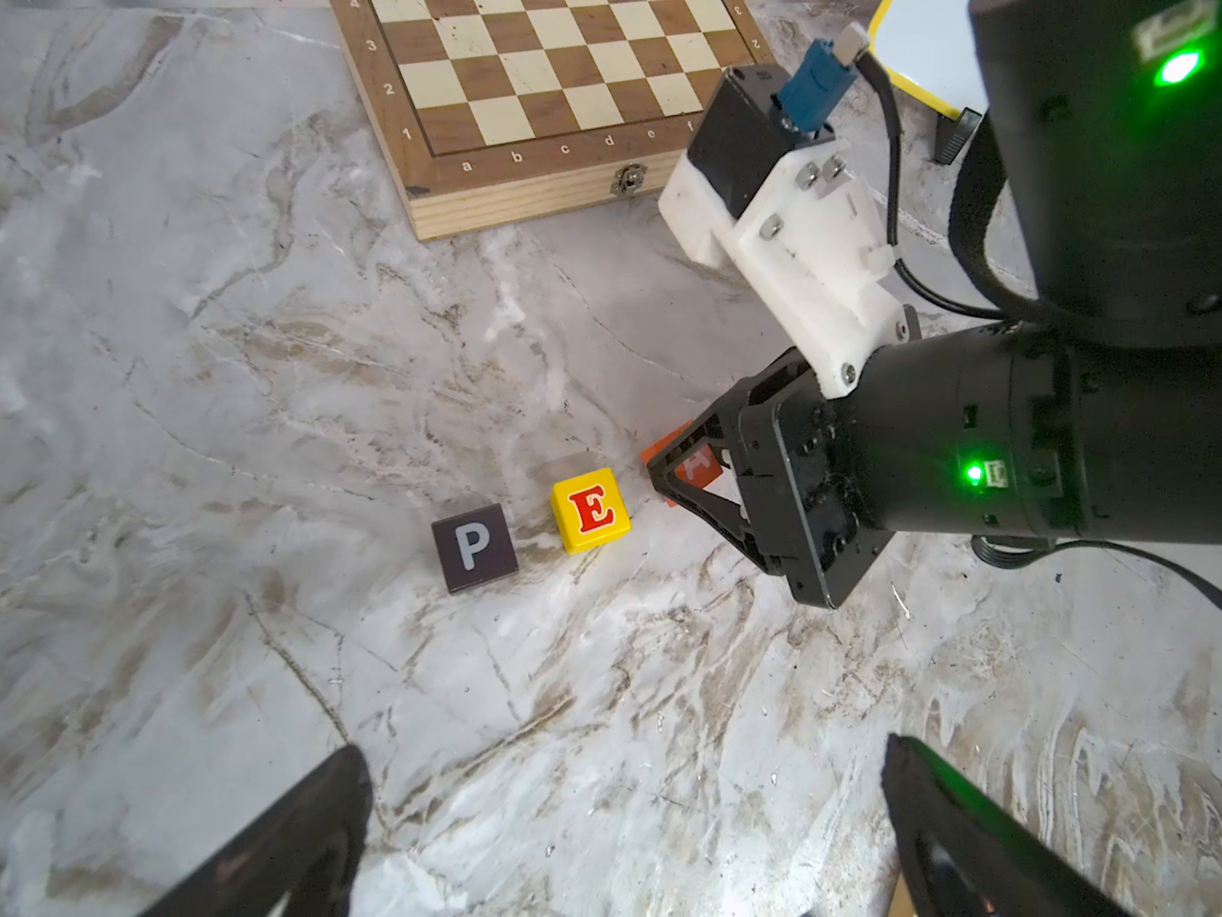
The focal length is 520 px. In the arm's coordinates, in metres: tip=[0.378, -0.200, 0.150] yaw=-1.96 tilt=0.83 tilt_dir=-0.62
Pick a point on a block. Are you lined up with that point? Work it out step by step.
Block: at (592, 517)
Spot straight below the gripper: (554, 709)
Gap right in the picture ≈ 0.010 m
Gap up in the picture ≈ 0.075 m
Picture right, in the arm's axes = (cos(yaw), sin(yaw)) = (cos(-1.96), sin(-1.96)) = (-0.379, -0.925)
Picture up, in the arm's axes = (-sin(yaw), cos(yaw)) = (0.925, -0.379)
Move = gap right · picture right + gap up · picture up = 0.010 · (-0.379, -0.925) + 0.075 · (0.925, -0.379) = (0.066, -0.038) m
Goal = tip + move = (0.378, -0.200) + (0.066, -0.038) = (0.444, -0.238) m
Length of the move = √(0.066² + (-0.038)²) = 0.076 m
Lined up (within 0.02 m)? 0.076 ≥ 0.02, so no
